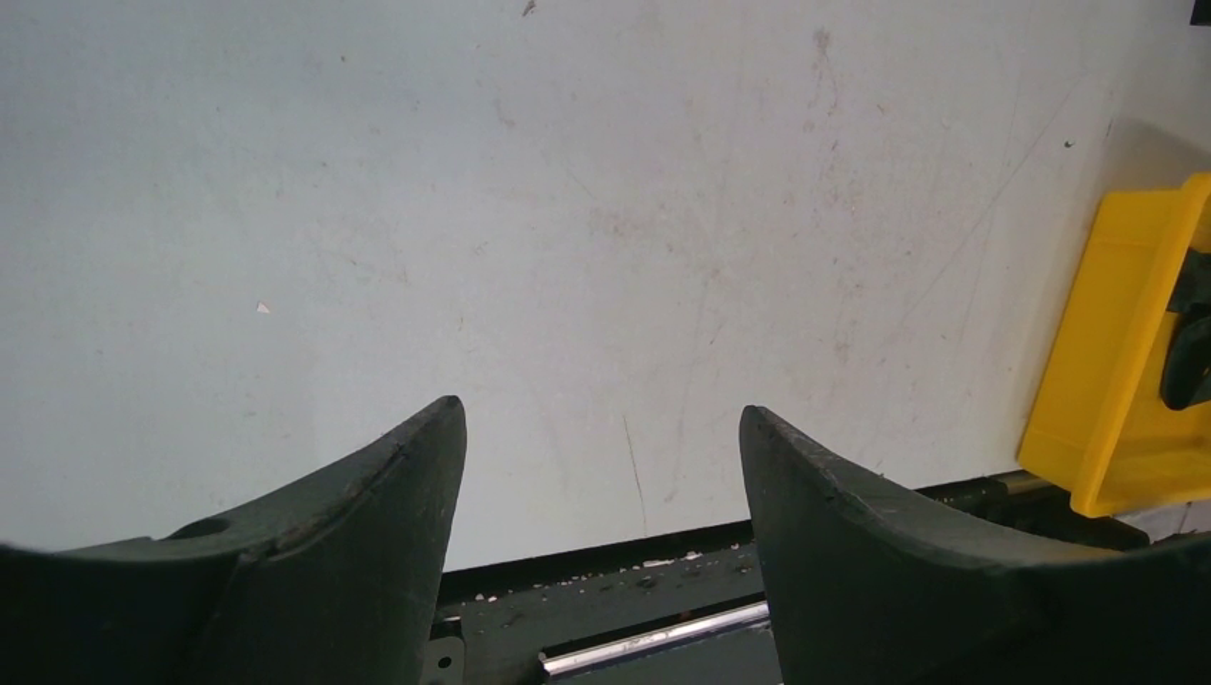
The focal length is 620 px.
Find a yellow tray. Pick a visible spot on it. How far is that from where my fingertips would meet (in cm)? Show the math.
Where the fingertips would meet: at (599, 417), depth ≈ 14.9 cm
Yellow tray: at (1128, 477), depth ≈ 52.1 cm
Forward = object depth - fingertip depth = 52.1 - 14.9 = 37.2 cm
Right of the fingertips ≈ 44.8 cm
Down from the fingertips ≈ 9.7 cm
Straight-line distance = √(forward² + right² + down²) = √(37.2² + 44.8² + 9.7²) = 59.0 cm
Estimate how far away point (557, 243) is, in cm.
26.9
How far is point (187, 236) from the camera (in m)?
0.207
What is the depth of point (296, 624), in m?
0.069
